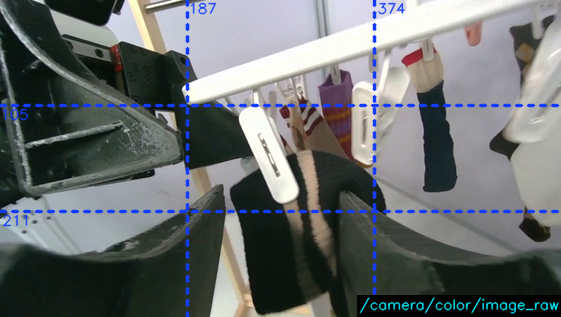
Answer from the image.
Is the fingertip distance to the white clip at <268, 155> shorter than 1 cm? no
